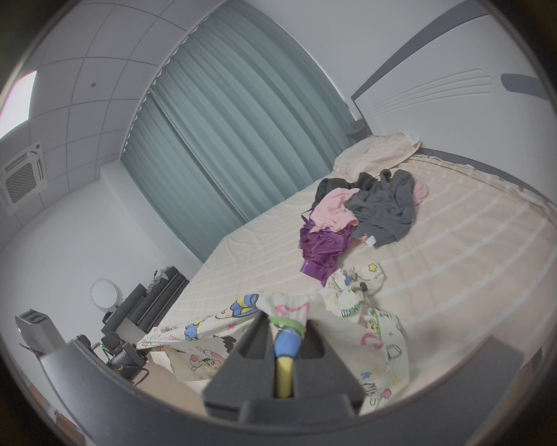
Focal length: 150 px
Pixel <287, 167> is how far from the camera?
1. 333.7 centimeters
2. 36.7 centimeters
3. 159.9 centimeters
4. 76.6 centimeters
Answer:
3
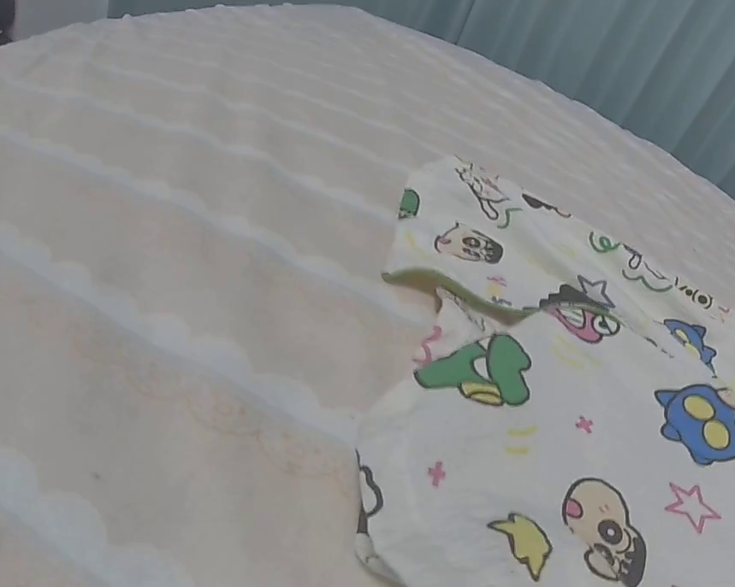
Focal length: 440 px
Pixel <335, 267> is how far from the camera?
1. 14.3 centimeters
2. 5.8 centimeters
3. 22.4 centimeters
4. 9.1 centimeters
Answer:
3
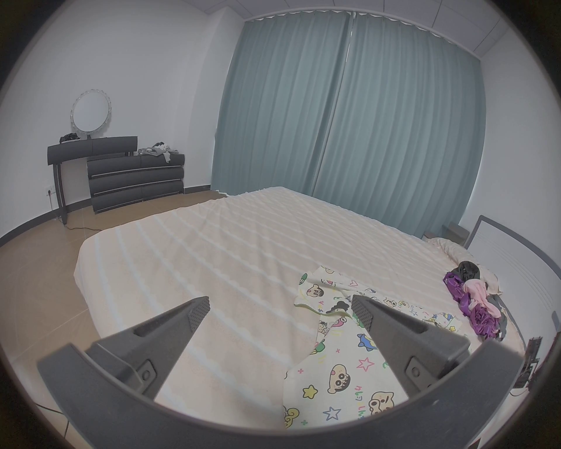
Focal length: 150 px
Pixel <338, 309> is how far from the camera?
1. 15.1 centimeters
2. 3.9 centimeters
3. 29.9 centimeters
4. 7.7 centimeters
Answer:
3
